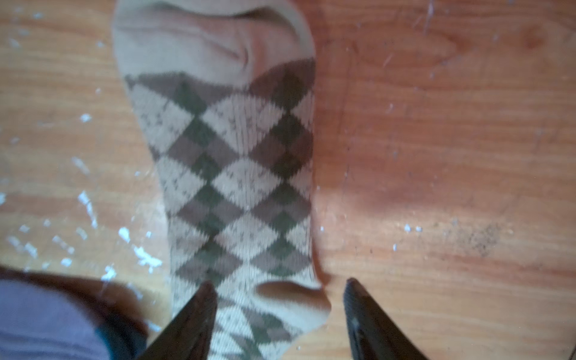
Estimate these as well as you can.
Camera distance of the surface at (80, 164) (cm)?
It's roughly 11 centimeters from the lens.
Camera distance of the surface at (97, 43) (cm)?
It's roughly 8 centimeters from the lens.
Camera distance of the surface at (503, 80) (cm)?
It's roughly 9 centimeters from the lens.
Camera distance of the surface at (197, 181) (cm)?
It's roughly 10 centimeters from the lens.
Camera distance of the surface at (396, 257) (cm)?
It's roughly 13 centimeters from the lens.
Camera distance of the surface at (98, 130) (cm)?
It's roughly 10 centimeters from the lens.
